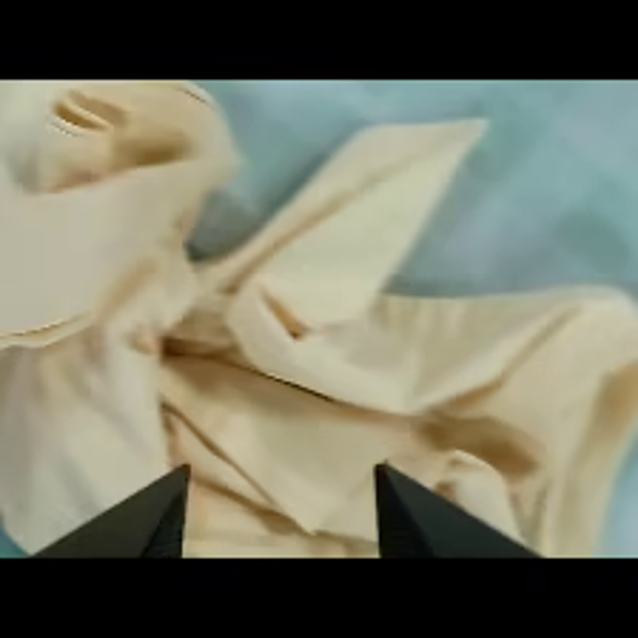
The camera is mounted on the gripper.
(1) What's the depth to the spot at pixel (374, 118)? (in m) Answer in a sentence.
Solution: The depth of the spot at pixel (374, 118) is 0.342 m.
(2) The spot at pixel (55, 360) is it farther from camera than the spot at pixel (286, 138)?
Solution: no
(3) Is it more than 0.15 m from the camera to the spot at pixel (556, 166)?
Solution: yes
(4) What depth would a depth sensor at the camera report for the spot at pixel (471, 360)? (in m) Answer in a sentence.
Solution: Measured from the camera, the spot at pixel (471, 360) is 0.327 m away.
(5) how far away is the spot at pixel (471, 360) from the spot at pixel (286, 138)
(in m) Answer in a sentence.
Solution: Measured in 3D, the distance from the spot at pixel (286, 138) to the spot at pixel (471, 360) is 0.152 m.
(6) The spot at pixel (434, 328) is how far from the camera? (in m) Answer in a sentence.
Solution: From the lens, the spot at pixel (434, 328) is about 0.336 m away.
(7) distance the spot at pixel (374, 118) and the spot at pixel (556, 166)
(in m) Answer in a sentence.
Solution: In the real scene, the spot at pixel (374, 118) and the spot at pixel (556, 166) are separated by 0.095 m, point to point.
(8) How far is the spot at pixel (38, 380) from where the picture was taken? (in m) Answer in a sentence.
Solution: The spot at pixel (38, 380) lies at roughly 0.287 m from the camera.
